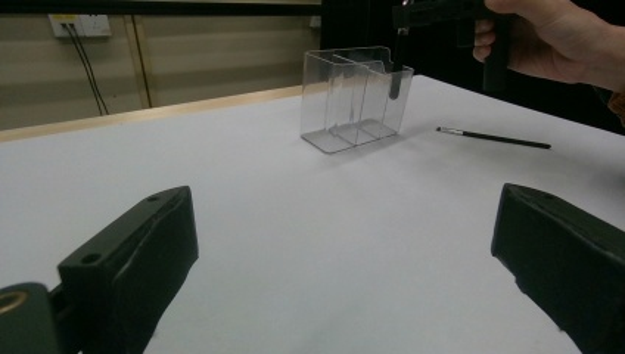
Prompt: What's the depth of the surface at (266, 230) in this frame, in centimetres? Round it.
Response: 25 cm

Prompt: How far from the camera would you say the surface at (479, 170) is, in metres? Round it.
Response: 0.36 m

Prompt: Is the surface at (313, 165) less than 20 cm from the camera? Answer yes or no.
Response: no

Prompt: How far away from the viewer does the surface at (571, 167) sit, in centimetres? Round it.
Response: 39 cm

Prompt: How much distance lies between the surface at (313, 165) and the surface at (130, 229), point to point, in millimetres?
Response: 279 mm

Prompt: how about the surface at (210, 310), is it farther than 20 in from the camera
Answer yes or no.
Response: no

